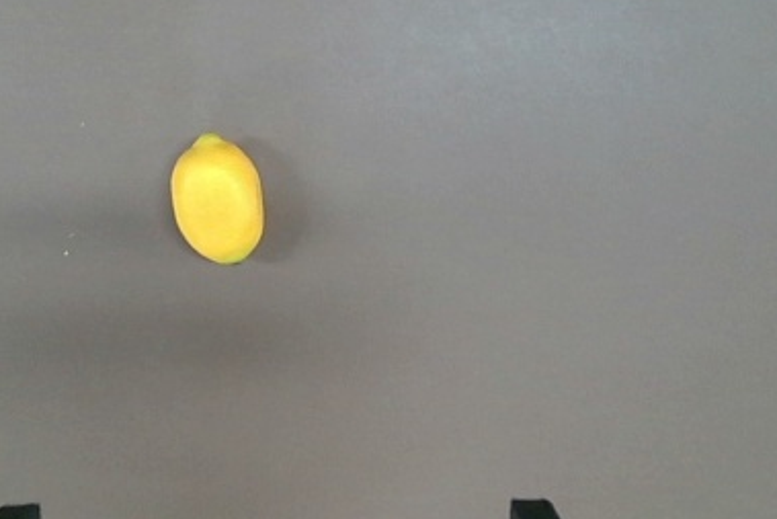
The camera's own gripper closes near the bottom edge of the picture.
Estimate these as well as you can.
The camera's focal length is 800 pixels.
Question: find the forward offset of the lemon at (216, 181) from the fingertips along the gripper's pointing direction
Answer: 38.1 cm from the fingertips.

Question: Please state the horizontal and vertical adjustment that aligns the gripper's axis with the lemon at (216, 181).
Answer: Go 6.2 cm to the left and 4.7 cm up.

